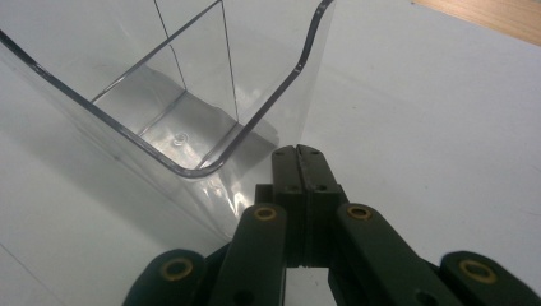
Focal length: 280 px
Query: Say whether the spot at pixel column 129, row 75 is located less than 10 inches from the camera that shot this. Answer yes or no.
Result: Yes.
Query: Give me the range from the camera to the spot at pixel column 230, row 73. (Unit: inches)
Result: 7.5
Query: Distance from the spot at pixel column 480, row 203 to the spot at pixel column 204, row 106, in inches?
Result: 6.7
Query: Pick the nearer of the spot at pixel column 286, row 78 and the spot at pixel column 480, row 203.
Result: spot at pixel column 480, row 203
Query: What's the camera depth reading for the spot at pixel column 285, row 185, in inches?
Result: 3.2
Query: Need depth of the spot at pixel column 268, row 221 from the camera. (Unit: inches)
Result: 2.7
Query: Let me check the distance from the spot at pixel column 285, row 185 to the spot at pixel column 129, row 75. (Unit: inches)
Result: 6.2
